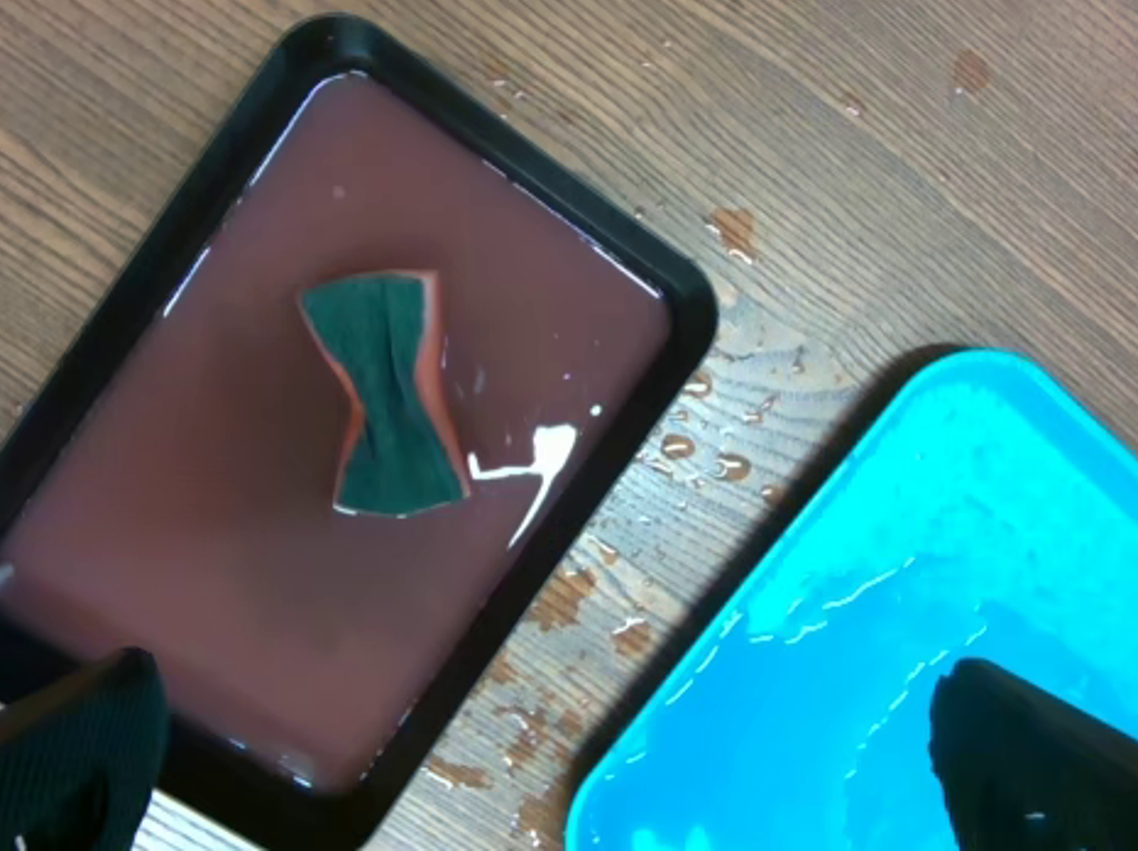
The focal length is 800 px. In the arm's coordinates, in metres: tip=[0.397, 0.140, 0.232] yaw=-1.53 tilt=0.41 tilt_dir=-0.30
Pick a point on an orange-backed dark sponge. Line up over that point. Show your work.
Orange-backed dark sponge: pixel (370, 311)
Going straight down, the gripper lands at: (466, 457)
Offset right in the picture ≈ -0.036 m
Offset up in the picture ≈ 0.058 m
Picture right, in the arm's axes = (cos(yaw), sin(yaw)) = (cos(-1.53), sin(-1.53)) = (0.041, -0.999)
Picture up, in the arm's axes = (-sin(yaw), cos(yaw)) = (0.999, 0.041)
Move = offset right * picture right + offset up * picture up = -0.036 * (0.041, -0.999) + 0.058 * (0.999, 0.041) = (0.056, 0.038) m
Target = tip + move = (0.397, 0.140) + (0.056, 0.038) = (0.453, 0.178) m
Distance to move = sqrt(0.056^2 + 0.038^2) = 0.068 m
Lined up before the move (within 0.02 m)? 0.068 >= 0.02, so no
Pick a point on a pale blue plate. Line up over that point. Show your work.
Pale blue plate: pixel (992, 541)
Going straight down, the gripper lands at: (466, 457)
Offset right in the picture ≈ 0.242 m
Offset up in the picture ≈ -0.043 m
Picture right, in the arm's axes = (cos(yaw), sin(yaw)) = (cos(-1.53), sin(-1.53)) = (0.041, -0.999)
Picture up, in the arm's axes = (-sin(yaw), cos(yaw)) = (0.999, 0.041)
Move = offset right * picture right + offset up * picture up = 0.242 * (0.041, -0.999) + (-0.043) * (0.999, 0.041) = (-0.033, -0.244) m
Target = tip + move = (0.397, 0.140) + (-0.033, -0.244) = (0.364, -0.104) m
Distance to move = sqrt((-0.033)^2 + (-0.244)^2) = 0.246 m
Lined up before the move (within 0.02 m)? 0.246 >= 0.02, so no
